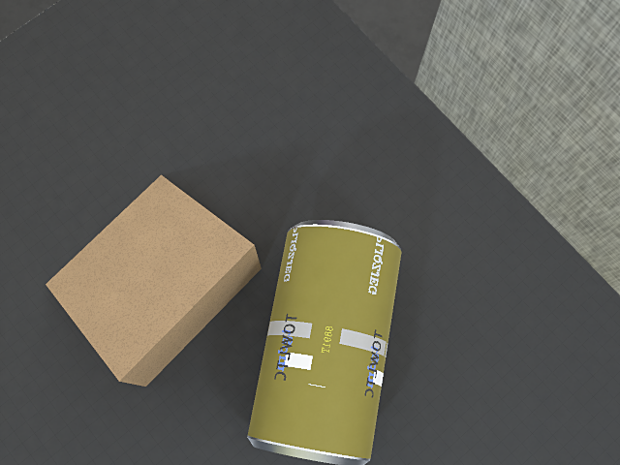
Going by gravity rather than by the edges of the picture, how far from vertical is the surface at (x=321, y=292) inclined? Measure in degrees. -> 76
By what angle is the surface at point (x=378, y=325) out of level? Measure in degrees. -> 49
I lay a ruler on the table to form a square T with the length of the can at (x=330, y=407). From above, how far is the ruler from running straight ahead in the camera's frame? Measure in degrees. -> 80
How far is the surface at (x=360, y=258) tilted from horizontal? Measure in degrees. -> 17
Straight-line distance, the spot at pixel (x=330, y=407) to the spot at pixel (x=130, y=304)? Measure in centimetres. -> 12
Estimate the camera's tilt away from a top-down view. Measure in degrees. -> 15
